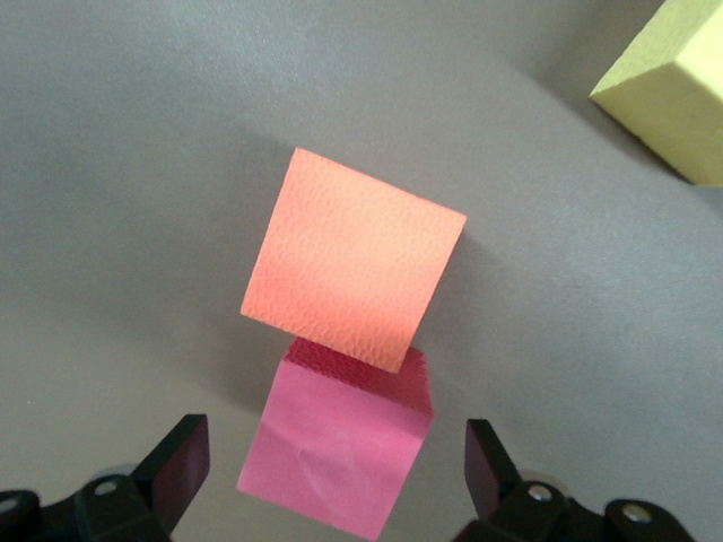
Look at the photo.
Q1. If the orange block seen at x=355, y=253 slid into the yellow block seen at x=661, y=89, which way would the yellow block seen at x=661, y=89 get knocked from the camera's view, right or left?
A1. right

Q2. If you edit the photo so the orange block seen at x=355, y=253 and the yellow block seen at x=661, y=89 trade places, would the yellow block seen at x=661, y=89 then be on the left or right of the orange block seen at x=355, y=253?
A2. left

